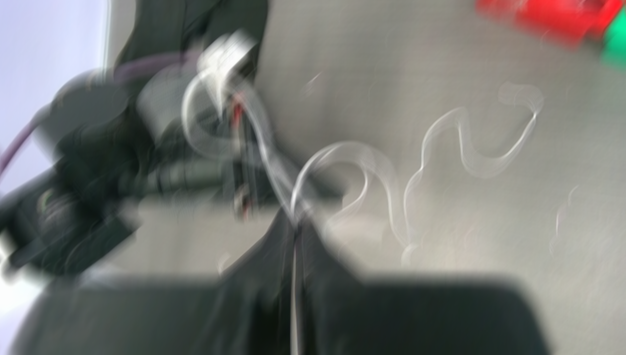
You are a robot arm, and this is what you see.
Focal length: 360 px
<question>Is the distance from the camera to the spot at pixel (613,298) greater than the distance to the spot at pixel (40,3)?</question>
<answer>No.</answer>
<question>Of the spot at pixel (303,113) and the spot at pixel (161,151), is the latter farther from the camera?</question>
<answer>No.</answer>
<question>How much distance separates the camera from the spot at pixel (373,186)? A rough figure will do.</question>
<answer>Approximately 43 centimetres.</answer>
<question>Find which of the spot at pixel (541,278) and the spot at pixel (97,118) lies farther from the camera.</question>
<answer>The spot at pixel (541,278).</answer>
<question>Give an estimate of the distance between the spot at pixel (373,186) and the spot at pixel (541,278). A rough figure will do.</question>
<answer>Approximately 19 centimetres.</answer>
